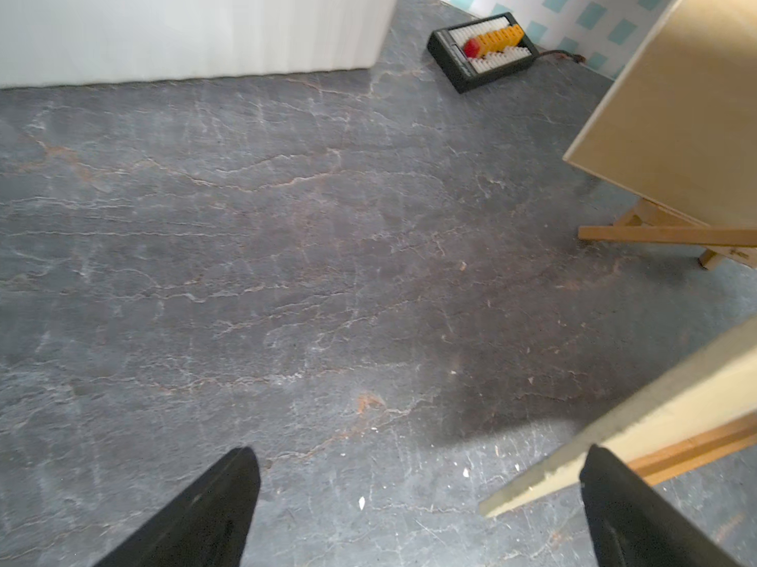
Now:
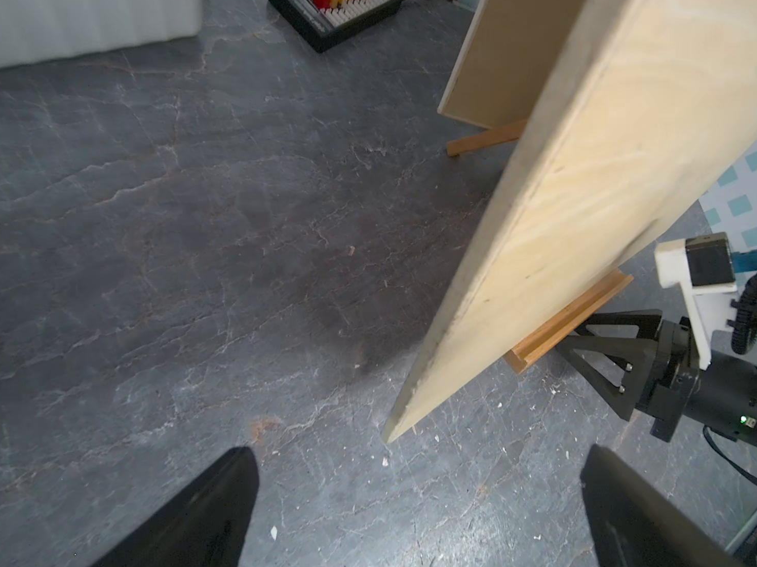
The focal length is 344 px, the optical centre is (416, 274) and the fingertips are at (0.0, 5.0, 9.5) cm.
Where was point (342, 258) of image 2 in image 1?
[454, 271]
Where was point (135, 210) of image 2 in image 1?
[304, 195]
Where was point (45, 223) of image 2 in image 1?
[244, 192]
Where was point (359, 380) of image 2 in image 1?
[453, 386]
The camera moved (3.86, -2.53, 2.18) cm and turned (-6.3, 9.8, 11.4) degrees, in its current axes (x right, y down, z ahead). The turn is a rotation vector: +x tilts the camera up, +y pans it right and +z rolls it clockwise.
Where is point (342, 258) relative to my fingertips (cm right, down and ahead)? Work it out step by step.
Match in image 1: (454, 271)
Lens distortion: small
Without the rotation = (454, 271) rotated by (6.3, -9.8, -11.4) degrees = (390, 232)
Disparity in x = 390 − 342 = 48 px
Pixels from centre = 390 − 416 = -26 px
Depth = (focal length × move right − pixels from centre × move ahead) ÷ disparity = (344 × 3.86 − (-26) × 2.18) ÷ 48 = (1327.84 − (-56.68)) ÷ 48 = 1384.52 ÷ 48 = 28.8 cm
Right of the camera ≈ -6.3 cm
Down from the camera ≈ -1.2 cm
From the fingertips = (right, down, depth) − fingertips = (-6.3, -1.2, 28.8) − (0.0, 5.0, 9.5) = (-6.3, -6.2, 19.3) cm
Between the fingers? no
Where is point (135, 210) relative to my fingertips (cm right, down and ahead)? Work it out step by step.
Match in image 1: (304, 195)
Lens distortion: small
Without the rotation = (304, 195) rotated by (6.3, -9.8, -11.4) degrees = (211, 179)
Disparity in x = 211 − 135 = 76 px
Pixels from centre = 211 − 416 = -205 px
Depth = (focal length × move right − pixels from centre × move ahead) ÷ disparity = (344 × 3.86 − (-205) × 2.18) ÷ 76 = (1327.84 − (-446.9)) ÷ 76 = 1774.74 ÷ 76 = 23.4 cm
Right of the camera ≈ -19.2 cm
Down from the camera ≈ -4.1 cm
From the fingertips = (right, down, depth) − fingertips = (-19.2, -4.1, 23.4) − (0.0, 5.0, 9.5) = (-19.2, -9.1, 13.9) cm
Between the fingers? no
